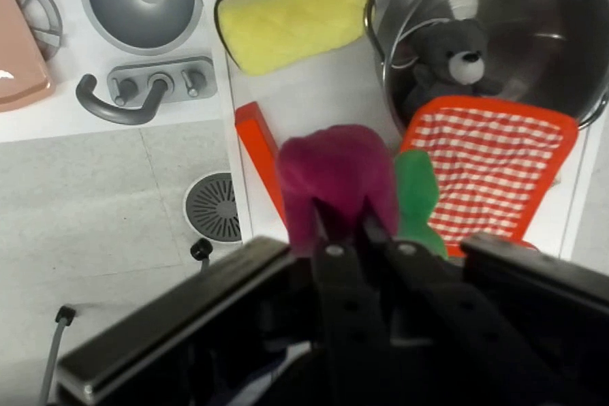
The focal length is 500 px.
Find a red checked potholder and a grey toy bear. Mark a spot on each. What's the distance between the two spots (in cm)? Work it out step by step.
Red checked potholder: at (496, 142), depth ≈ 27.0 cm
Grey toy bear: at (447, 45), depth ≈ 28.5 cm
Offset across the image ≈ 6.0 cm
Depth offset = 28.5 - 27.0 = 1.5 cm
Distance = √(offset across the image² + depth offset²) = √(6.0² + 1.5²) = 6.2 cm
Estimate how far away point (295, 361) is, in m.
0.095
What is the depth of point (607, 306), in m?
0.102
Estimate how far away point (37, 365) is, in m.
1.730
